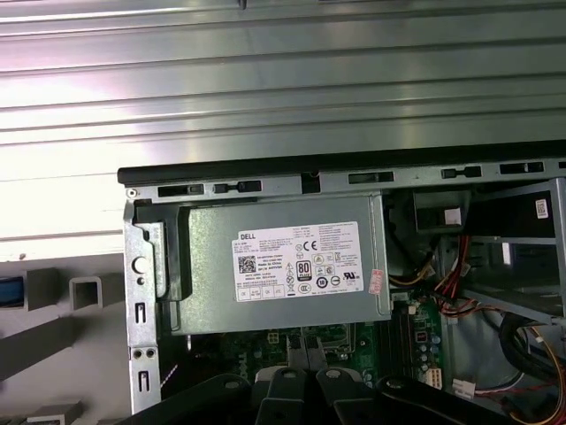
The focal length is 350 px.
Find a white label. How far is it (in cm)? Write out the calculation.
Pixel: (302, 260)
Endpoints: (233, 267), (360, 256)
Apparent size = sqrt((360 - 233)**2 + (267 - 256)**2) = 127 px
Real size ~ 7.7 cm
Depth = focal length * real size / apparent size = 350 * 7.7 / 127 = 21.2 cm
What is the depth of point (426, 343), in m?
0.345
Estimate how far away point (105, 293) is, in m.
0.329
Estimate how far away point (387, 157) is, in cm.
20.6
